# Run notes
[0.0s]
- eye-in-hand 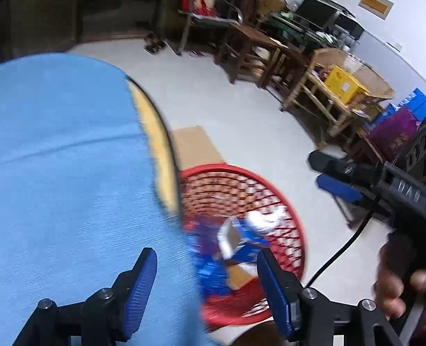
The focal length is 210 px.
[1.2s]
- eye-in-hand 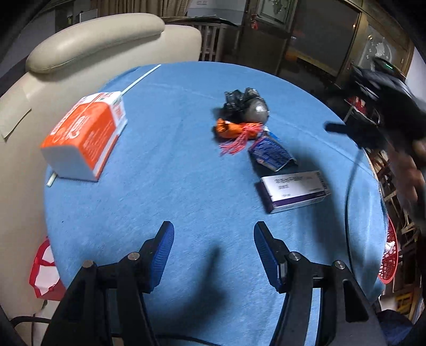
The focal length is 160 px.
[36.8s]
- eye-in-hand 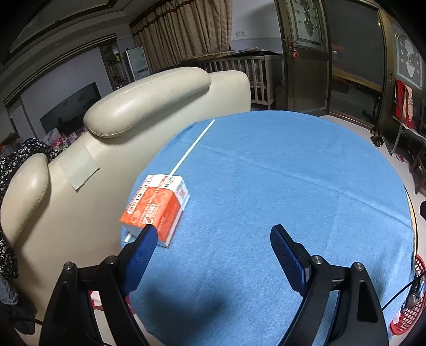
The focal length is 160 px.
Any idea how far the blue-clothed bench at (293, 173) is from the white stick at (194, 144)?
Close to 33.0 cm.

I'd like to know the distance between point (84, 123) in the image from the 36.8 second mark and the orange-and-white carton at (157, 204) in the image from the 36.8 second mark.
Somewhere around 43.0 cm.

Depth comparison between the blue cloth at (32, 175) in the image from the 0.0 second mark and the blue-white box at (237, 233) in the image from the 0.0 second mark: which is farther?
My answer is the blue-white box.

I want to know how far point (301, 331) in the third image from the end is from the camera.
It's roughly 5.6 cm from the lens.

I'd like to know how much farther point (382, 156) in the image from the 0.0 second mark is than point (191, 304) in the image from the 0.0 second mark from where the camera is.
Close to 78.7 cm.

